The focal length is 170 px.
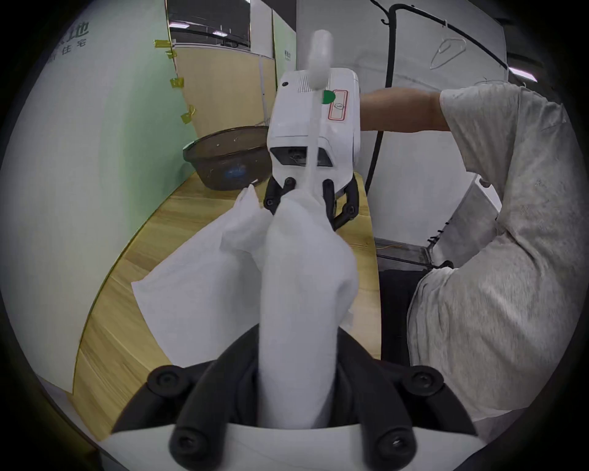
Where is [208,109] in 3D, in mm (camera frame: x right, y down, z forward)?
(-465, -683, 704)

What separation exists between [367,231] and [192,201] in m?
0.572

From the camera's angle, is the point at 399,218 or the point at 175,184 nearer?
the point at 175,184

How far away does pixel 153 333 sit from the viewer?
239 mm

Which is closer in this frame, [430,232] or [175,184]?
[175,184]

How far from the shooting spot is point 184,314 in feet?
0.896

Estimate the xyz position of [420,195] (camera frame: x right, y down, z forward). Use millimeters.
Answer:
(793, -260, 899)

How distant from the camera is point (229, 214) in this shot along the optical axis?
448mm

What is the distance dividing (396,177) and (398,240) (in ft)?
1.757

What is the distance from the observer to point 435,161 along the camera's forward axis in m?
0.722

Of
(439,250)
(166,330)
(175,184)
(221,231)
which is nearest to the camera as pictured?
(166,330)

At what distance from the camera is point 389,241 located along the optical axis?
4.044ft

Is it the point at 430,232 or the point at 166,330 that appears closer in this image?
the point at 166,330

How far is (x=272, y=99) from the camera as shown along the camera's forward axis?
1325 millimetres

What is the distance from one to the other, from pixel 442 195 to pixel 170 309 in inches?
54.23

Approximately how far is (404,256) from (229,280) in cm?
127.5

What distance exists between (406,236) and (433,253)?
0.910ft

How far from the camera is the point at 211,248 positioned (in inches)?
14.79

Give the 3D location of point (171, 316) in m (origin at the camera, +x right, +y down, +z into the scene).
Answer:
(-0.245, 0.159, 0.266)

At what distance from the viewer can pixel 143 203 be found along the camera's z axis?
0.462 m

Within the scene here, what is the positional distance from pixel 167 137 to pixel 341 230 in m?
0.749

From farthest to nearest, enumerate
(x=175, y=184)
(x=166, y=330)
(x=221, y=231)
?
(x=175, y=184), (x=221, y=231), (x=166, y=330)

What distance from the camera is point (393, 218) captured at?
1086 millimetres
